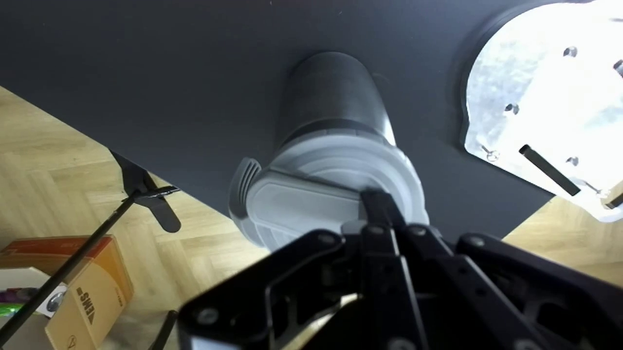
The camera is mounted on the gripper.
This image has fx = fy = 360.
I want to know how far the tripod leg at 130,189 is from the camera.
123.7 centimeters.
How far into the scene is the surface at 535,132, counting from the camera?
Roughly 38.5 centimeters.
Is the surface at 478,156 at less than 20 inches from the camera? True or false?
true
